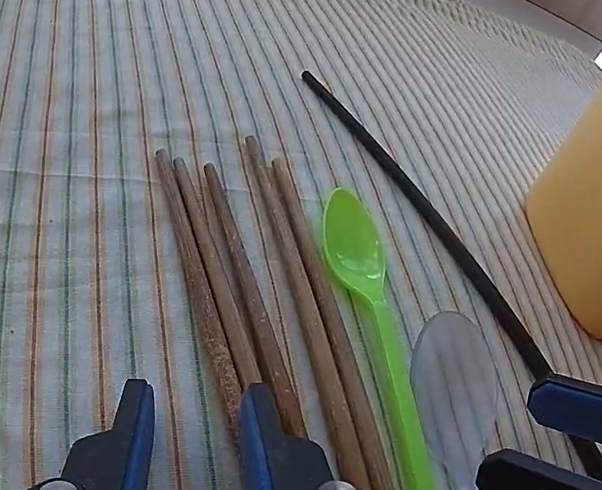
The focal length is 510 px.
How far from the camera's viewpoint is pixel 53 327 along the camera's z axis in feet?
0.415

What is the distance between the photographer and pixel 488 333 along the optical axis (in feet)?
0.618

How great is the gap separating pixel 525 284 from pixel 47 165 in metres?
0.203

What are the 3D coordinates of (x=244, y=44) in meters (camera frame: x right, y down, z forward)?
(-0.025, -0.102, 0.244)

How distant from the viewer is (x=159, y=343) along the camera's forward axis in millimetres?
137

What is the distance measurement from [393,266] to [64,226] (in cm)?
11.7

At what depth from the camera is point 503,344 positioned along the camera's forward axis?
0.188 metres

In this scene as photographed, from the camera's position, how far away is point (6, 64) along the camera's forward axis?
18.0cm

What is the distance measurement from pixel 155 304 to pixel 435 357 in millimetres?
97

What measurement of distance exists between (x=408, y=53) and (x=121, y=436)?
29.0 cm

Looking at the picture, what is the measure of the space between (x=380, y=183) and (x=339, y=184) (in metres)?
0.022

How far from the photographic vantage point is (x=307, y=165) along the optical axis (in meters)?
0.204

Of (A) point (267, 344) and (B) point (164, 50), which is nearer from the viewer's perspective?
(A) point (267, 344)

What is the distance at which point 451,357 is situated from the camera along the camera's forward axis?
174 millimetres

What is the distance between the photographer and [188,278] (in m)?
0.152

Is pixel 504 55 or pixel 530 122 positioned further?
pixel 504 55

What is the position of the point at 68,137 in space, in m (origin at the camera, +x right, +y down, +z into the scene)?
(-0.083, -0.040, 0.168)

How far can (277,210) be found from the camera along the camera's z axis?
0.593ft

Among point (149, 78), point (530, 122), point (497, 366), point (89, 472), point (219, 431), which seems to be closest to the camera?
point (89, 472)

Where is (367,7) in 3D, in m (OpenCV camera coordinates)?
(0.053, -0.167, 0.332)

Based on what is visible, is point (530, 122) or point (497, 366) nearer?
point (497, 366)

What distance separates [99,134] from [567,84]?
0.424 metres

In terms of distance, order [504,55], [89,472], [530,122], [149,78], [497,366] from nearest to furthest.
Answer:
[89,472] → [497,366] → [149,78] → [530,122] → [504,55]
